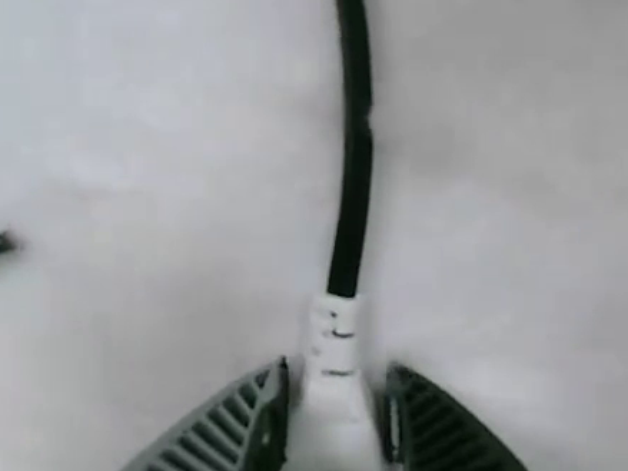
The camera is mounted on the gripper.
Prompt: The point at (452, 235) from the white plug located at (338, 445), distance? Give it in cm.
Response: 4.4 cm.

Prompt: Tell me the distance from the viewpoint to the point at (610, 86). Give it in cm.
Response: 10.4 cm.

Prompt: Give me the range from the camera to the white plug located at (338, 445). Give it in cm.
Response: 12.0 cm.

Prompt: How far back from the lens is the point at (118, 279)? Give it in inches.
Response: 4.9 in.

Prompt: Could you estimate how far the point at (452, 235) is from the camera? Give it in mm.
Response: 117 mm.

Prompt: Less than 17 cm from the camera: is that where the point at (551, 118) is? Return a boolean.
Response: True

